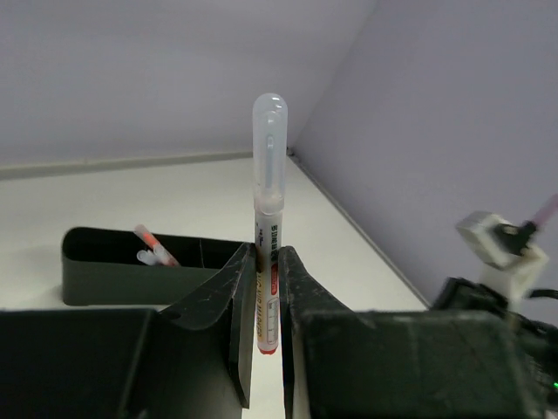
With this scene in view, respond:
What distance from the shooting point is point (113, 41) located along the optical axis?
19.21 inches

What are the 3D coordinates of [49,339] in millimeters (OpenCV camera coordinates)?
(-22, 12, 33)

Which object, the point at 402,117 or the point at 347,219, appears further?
the point at 347,219

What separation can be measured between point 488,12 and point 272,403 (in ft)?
2.427

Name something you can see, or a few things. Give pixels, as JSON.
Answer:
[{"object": "clear frosted cap", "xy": [268, 148]}]

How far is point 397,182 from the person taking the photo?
0.790 meters

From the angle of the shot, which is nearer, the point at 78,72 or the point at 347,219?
the point at 78,72

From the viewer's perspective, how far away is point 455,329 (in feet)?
0.108

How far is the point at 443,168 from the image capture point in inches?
28.06

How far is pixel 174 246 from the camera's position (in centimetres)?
44.1

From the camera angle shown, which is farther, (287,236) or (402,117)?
(402,117)

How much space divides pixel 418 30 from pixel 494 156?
300mm

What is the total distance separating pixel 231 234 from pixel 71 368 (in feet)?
1.957

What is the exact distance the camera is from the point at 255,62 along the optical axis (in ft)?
2.217

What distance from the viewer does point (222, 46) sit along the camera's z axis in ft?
1.981

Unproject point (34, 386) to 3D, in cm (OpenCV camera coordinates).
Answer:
(-2.2, 1.5, 3.0)

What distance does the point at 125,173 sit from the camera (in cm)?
61.2

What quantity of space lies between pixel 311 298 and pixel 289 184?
2.453 feet
